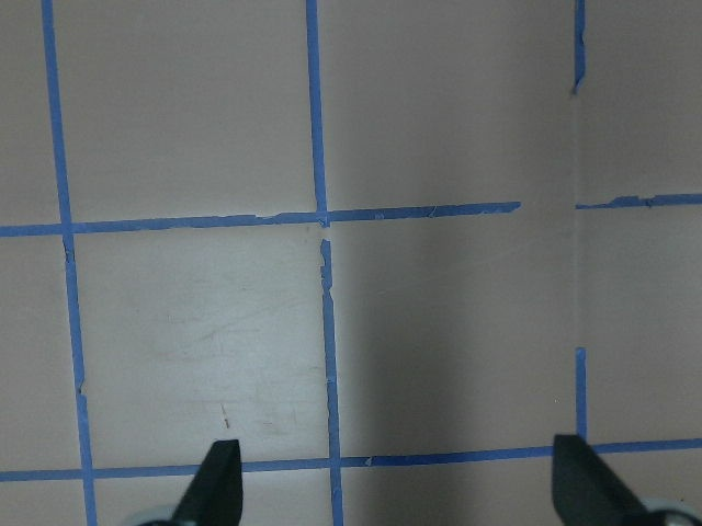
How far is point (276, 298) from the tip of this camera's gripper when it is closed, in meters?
0.331

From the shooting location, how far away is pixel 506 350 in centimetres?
48.5

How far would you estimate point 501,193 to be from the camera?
47.3cm

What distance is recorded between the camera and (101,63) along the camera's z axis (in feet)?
1.508

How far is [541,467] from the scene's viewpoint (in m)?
0.495

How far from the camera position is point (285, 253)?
18.72 inches

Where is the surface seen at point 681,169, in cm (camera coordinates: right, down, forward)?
(30.5, -8.7, 47.4)

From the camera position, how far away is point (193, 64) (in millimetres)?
461

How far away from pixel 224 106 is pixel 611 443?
1.607 ft

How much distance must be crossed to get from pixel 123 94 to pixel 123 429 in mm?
315

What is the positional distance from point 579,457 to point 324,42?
0.424 m

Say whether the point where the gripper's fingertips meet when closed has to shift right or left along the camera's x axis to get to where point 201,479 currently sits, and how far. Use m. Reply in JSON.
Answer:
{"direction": "left", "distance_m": 0.049}

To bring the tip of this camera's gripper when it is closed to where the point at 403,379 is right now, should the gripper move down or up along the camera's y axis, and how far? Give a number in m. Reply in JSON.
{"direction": "down", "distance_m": 0.054}

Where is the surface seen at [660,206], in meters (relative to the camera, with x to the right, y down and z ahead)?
(0.287, -0.052, 0.476)

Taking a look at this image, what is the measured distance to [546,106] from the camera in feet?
1.534

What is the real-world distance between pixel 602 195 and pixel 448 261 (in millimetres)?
157

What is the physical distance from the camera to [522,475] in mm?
496

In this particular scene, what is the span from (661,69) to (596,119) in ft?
0.248

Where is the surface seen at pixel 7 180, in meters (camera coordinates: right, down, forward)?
(-0.322, -0.076, 0.467)

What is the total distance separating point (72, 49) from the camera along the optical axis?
18.05 inches

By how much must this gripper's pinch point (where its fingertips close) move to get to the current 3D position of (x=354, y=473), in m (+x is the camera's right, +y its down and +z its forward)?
(-0.013, 0.148, 0.333)

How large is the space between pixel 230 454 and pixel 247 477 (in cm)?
39.7
